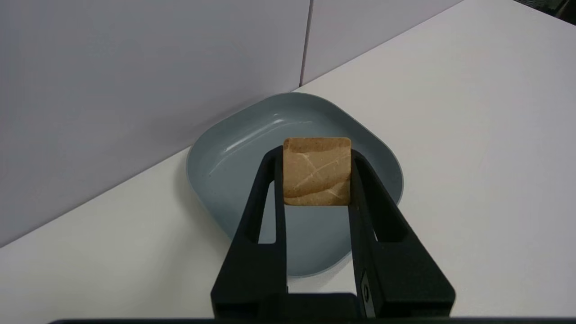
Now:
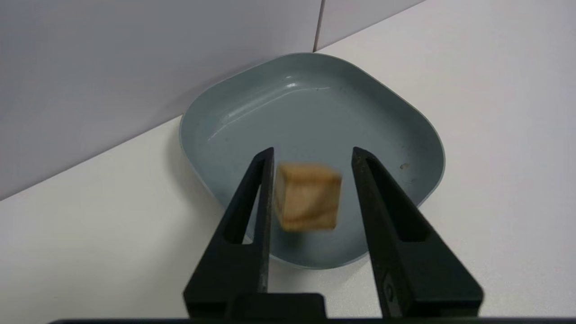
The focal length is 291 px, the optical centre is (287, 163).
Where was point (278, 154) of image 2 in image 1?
hidden
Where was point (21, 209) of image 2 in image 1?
[60, 234]
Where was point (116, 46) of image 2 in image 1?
[135, 101]
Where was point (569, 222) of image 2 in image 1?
[509, 232]
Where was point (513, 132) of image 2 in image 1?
[469, 155]
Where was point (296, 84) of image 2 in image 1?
[283, 120]
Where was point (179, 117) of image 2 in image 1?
[185, 149]
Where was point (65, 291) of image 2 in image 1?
[99, 299]
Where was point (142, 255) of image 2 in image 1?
[158, 269]
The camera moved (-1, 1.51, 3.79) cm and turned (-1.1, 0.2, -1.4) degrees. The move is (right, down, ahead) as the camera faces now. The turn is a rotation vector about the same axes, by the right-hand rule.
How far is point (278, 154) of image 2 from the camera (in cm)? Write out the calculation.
Same point in image 1: hidden, so can't triangulate
Depth ≈ 18.5 cm
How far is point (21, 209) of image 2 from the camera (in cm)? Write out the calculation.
Same point in image 1: (60, 234)
Lens distortion: small
With the camera's turn undone = (60, 234) rotated by (1.1, -0.2, 1.4) degrees = (58, 223)
Parallax in x = 58 − 21 = 37 px
Pixels from centre = 58 − 287 = -229 px
Depth = (focal length × move right − pixels from centre × move ahead) / parallax = (291 × (-1) − (-229) × 3.79) / 37 = (-291 − (-867.91)) / 37 = 576.91 / 37 = 15.6 cm
